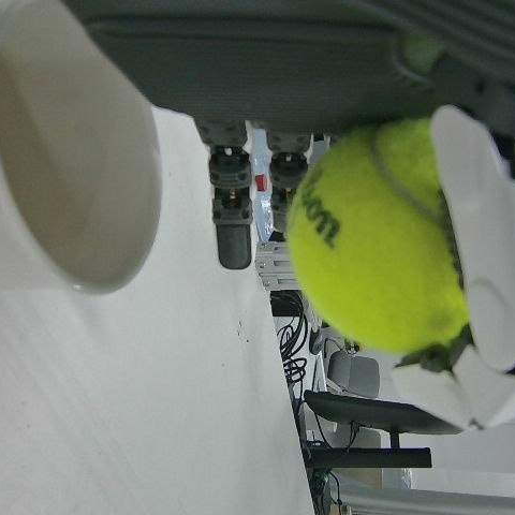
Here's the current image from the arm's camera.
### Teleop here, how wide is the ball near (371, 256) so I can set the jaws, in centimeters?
3.6

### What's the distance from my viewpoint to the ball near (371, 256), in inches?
4.1

